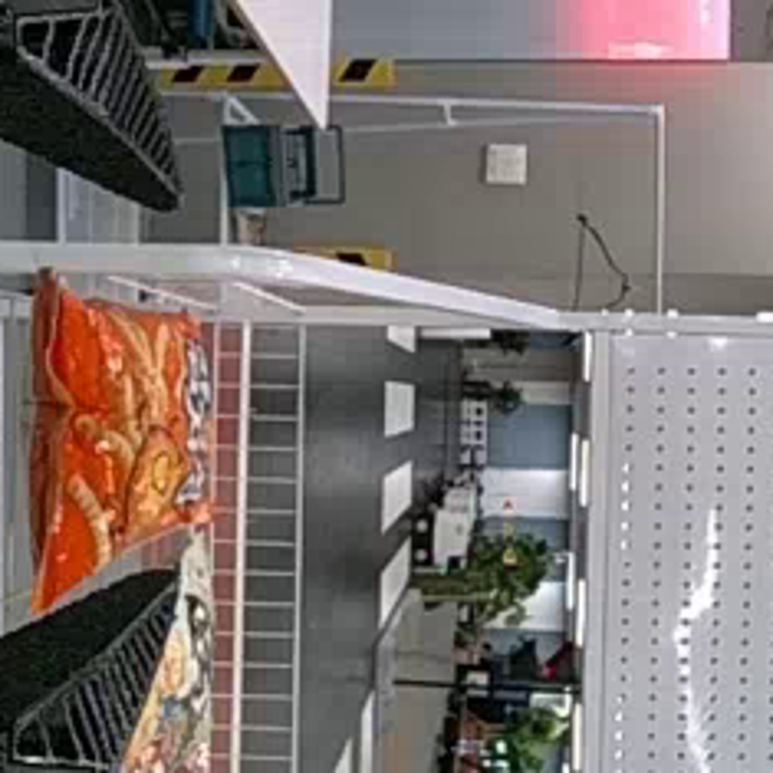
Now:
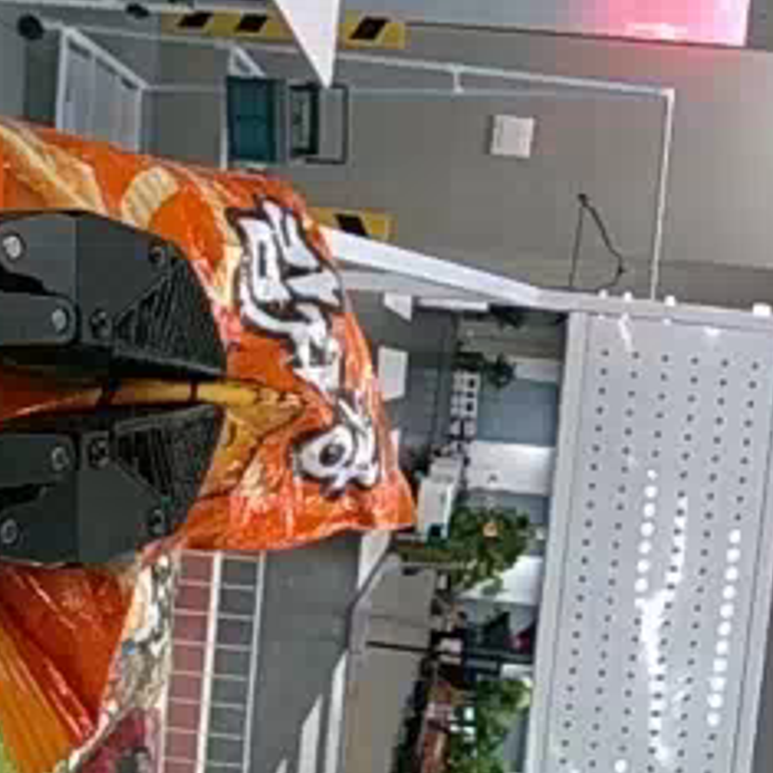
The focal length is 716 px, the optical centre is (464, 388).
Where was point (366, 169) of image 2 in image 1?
[365, 207]
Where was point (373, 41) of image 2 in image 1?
[362, 81]
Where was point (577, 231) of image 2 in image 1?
[578, 252]
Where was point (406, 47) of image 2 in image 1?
[394, 85]
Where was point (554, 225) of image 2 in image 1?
[554, 248]
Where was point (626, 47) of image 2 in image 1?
[612, 69]
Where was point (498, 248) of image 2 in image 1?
[500, 275]
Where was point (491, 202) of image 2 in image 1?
[490, 230]
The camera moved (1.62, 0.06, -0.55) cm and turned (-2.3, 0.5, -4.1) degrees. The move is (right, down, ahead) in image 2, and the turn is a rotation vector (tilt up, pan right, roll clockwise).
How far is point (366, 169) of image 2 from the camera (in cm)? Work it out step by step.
Same point in image 1: (365, 207)
Lens distortion: small
Corrected for the turn = (365, 207) rotated by (2.3, -0.5, 4.1) degrees = (372, 169)
Parallax in x = 372 − 366 = 6 px, too small to triangulate
Estimated depth ≈ 226.5 cm
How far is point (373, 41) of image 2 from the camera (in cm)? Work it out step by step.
Same point in image 1: (362, 81)
Lens distortion: small
Corrected for the turn = (362, 81) rotated by (2.3, -0.5, 4.1) degrees = (377, 39)
Parallax in x = 377 − 373 = 4 px, too small to triangulate
Estimated depth ≈ 224.6 cm
